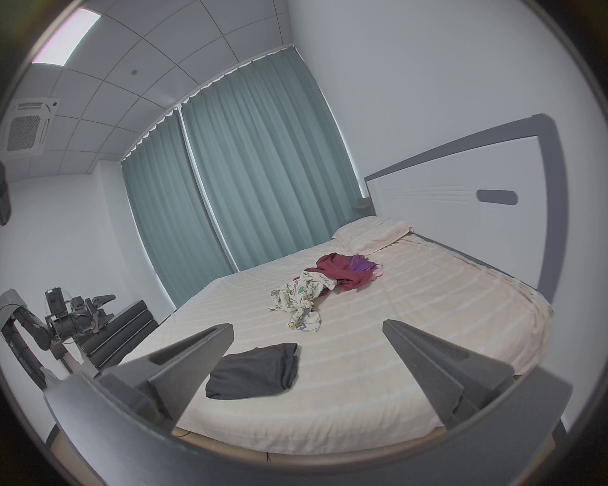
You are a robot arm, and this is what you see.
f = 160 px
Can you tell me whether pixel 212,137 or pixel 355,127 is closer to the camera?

Pixel 355,127.

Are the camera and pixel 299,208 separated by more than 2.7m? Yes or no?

No.

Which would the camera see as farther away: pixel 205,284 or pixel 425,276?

Pixel 205,284.

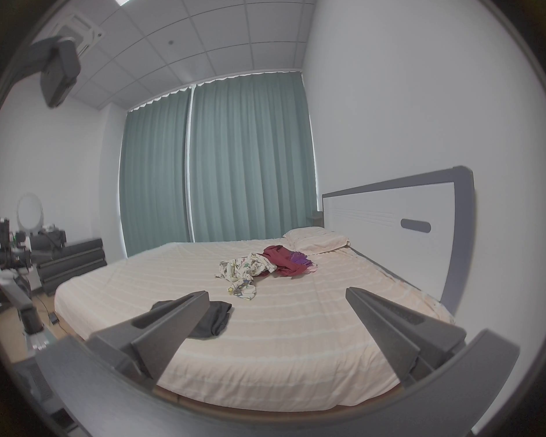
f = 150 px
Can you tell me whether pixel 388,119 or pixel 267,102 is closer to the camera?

Pixel 388,119.

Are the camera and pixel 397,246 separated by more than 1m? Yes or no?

No.

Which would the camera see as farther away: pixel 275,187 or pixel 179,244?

Pixel 275,187.

